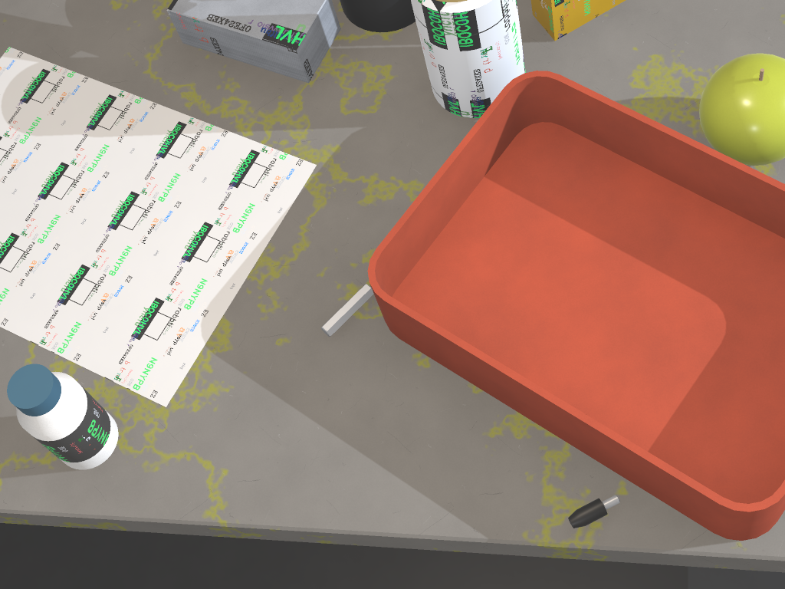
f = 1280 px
[INFO] the bin at (608,294) depth from viewpoint: 86 cm
[INFO] the plug at (592,511) distance from lens: 78 cm
[INFO] estimated depth of pixel (6,274): 95 cm
[INFO] the bottle at (62,416) depth from viewpoint: 80 cm
[INFO] farther target (pixel (657,574), pixel (54,290)): pixel (657,574)
